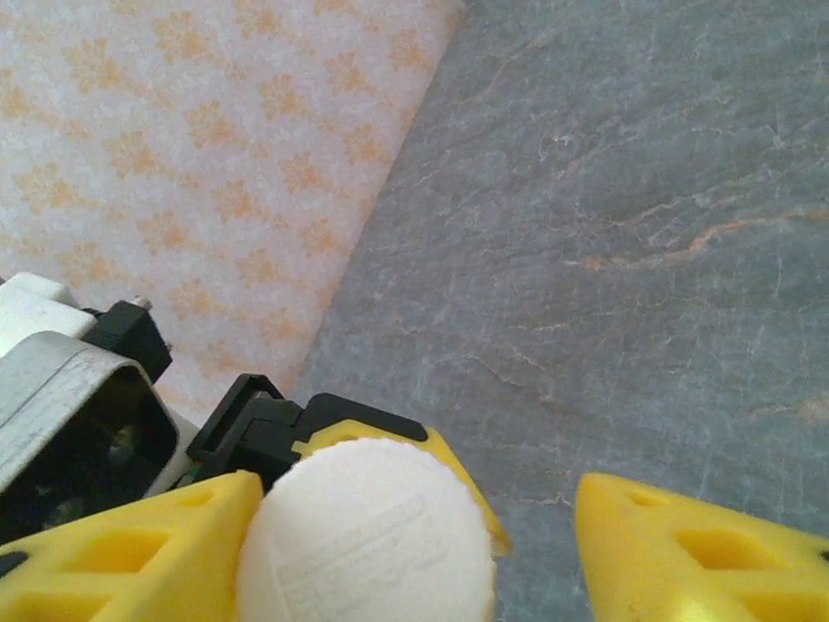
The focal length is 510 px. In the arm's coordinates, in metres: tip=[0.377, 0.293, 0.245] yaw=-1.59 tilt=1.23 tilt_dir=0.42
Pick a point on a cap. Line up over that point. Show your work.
Cap: pixel (365, 531)
Where the gripper would land: (421, 497)
Gap right in the picture ~ 0.000 m
Gap up in the picture ~ -0.007 m
Picture right, in the arm's axes = (cos(yaw), sin(yaw)) = (cos(-1.59), sin(-1.59)) = (-0.019, -1.000)
Picture up, in the arm's axes = (-sin(yaw), cos(yaw)) = (1.000, -0.019)
Move = gap right * picture right + gap up * picture up = 0.000 * (-0.019, -1.000) + (-0.007) * (1.000, -0.019) = (-0.007, 0.000) m
Target = tip + move = (0.377, 0.293) + (-0.007, 0.000) = (0.370, 0.293) m
Length of the move = sqrt((-0.007)**2 + 0.000**2) = 0.007 m
Lined up already (within 0.02 m)? 0.007 < 0.02, so yes
